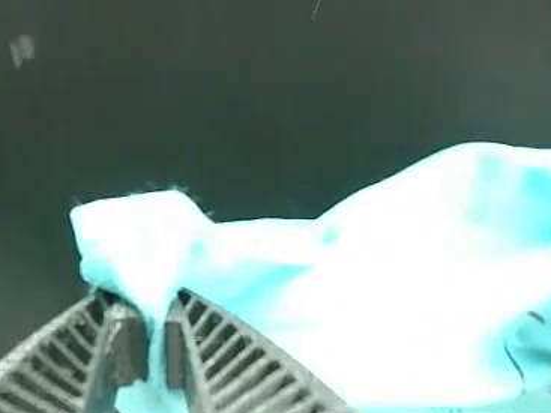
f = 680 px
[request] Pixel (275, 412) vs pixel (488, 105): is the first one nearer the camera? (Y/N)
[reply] Y.
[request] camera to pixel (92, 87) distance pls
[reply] 37.9cm.
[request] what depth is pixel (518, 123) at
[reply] 37.9cm.
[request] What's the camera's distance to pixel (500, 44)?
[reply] 39.4cm.
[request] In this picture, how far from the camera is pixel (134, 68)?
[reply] 38.4cm.
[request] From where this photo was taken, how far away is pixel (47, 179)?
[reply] 36.1cm.
